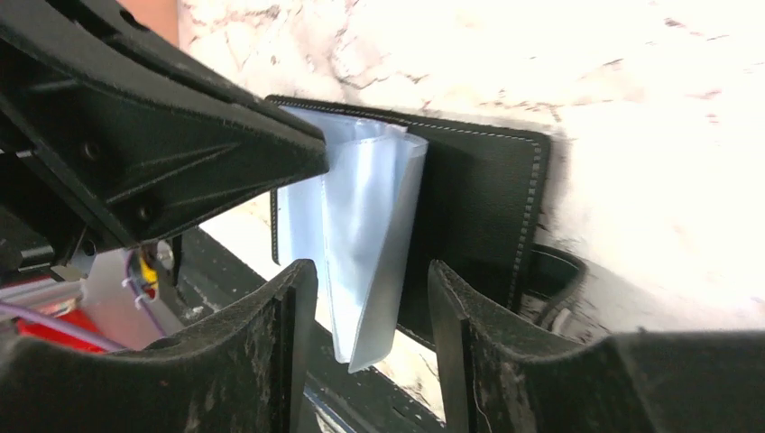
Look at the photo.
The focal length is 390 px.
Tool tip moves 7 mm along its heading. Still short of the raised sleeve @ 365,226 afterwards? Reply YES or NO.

YES.

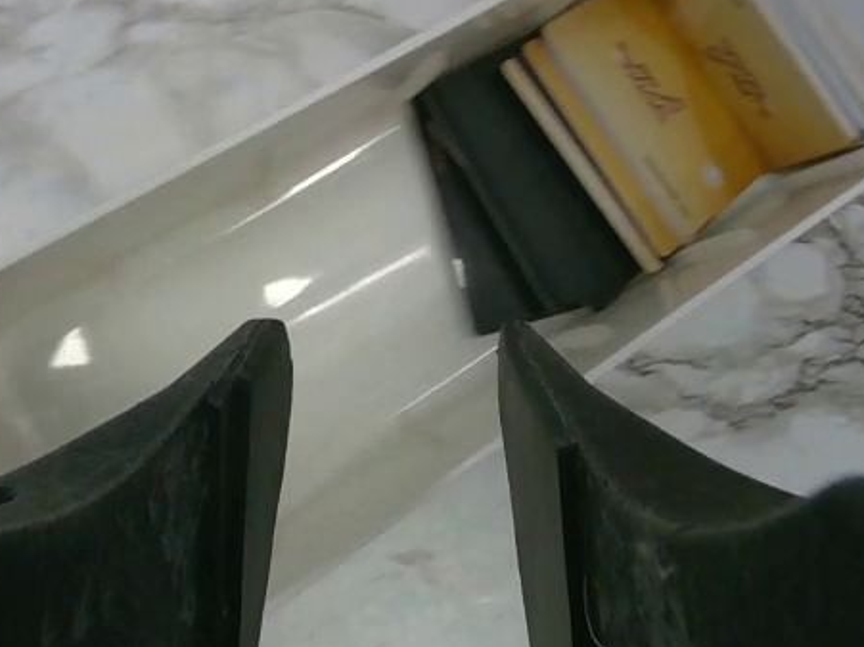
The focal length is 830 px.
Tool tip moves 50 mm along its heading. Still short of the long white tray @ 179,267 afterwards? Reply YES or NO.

YES.

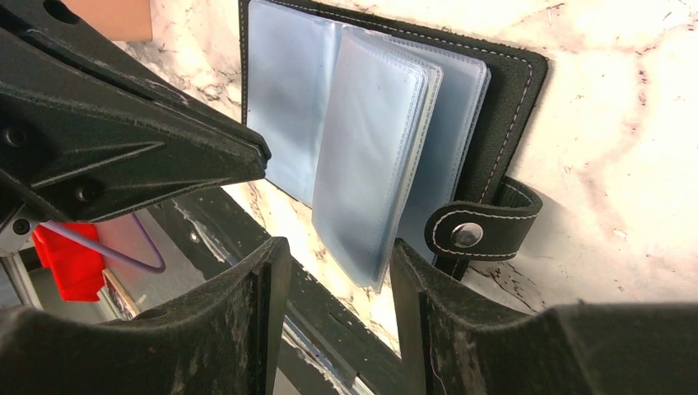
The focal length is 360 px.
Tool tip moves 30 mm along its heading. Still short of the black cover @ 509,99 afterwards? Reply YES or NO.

NO.

